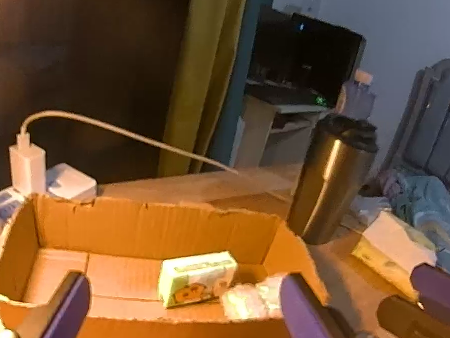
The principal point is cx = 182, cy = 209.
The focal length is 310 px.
### Along the camera axes (x forward, y right, z down), how far is the green-and-white packet from the camera in each direction? Give signed values in centimeters.
(25.8, 1.3, 6.9)

